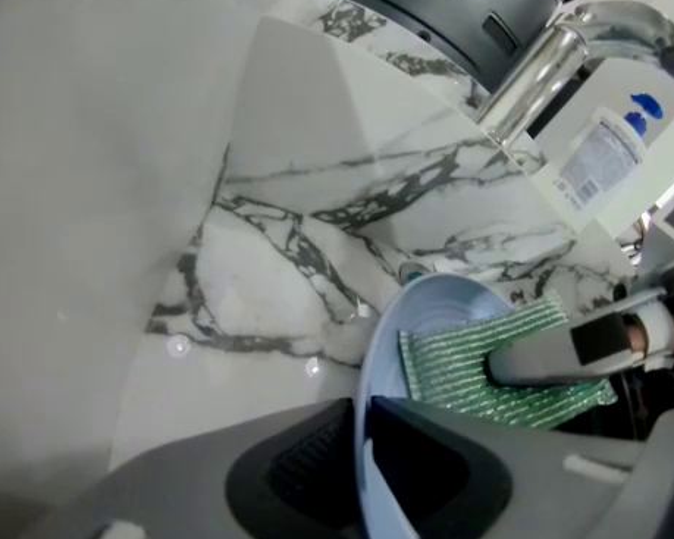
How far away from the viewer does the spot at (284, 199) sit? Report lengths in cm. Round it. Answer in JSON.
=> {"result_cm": 18}
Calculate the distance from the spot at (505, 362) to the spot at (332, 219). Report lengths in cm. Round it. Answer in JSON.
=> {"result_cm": 17}
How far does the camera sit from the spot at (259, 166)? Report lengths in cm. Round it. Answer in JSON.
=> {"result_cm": 16}
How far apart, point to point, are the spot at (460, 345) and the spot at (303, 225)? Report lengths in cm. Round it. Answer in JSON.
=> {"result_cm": 15}
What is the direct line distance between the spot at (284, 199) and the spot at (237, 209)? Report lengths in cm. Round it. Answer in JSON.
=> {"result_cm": 4}
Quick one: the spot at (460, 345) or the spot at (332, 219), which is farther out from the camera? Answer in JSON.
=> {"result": "spot at (332, 219)"}
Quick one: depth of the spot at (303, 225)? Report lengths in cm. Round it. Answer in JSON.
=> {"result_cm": 18}
